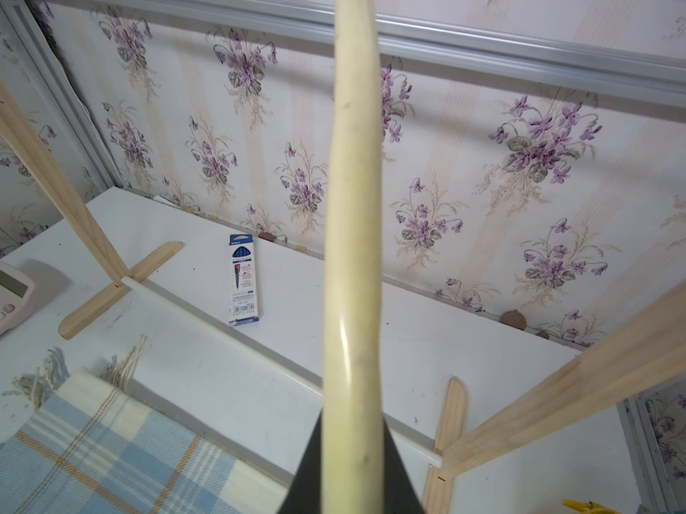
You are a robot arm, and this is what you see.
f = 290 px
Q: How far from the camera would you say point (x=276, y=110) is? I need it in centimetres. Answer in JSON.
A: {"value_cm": 48.5}
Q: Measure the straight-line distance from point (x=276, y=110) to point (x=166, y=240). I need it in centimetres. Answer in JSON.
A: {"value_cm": 35.3}
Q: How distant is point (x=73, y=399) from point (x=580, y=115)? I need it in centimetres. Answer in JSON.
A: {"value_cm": 72.4}
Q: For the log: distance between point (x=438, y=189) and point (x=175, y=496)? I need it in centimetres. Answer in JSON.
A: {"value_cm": 51.6}
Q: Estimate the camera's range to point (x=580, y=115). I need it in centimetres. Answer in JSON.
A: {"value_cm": 34.2}
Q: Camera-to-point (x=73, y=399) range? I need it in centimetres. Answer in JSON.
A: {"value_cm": 38.5}
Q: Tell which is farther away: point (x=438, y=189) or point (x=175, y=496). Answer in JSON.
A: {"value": "point (x=438, y=189)"}
